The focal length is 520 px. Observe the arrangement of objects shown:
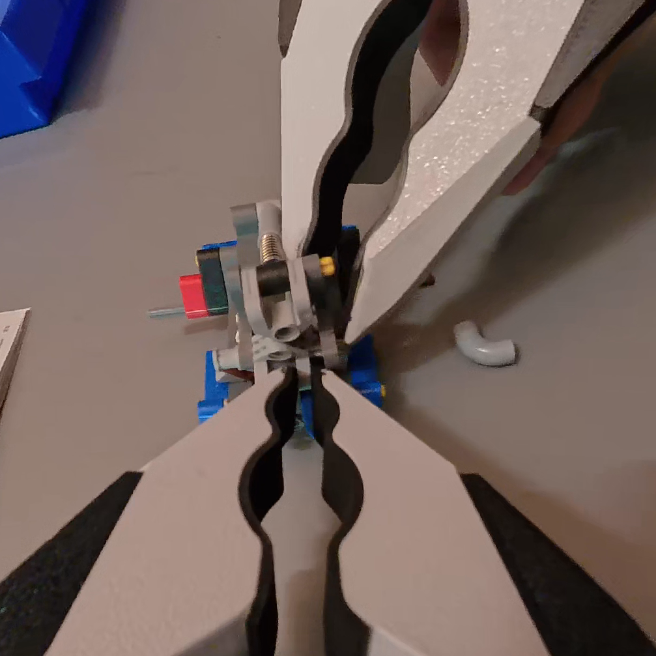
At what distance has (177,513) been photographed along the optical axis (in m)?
0.082

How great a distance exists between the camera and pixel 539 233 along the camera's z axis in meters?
0.197

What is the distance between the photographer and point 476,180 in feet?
0.425

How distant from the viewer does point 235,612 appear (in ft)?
0.209

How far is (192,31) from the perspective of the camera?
0.330 metres

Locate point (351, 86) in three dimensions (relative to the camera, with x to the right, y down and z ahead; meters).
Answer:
(0.004, -0.054, 0.140)

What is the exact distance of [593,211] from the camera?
0.647ft

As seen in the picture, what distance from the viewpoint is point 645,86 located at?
22.4 cm

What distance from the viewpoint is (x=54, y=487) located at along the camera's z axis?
183 millimetres

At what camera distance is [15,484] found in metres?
0.188
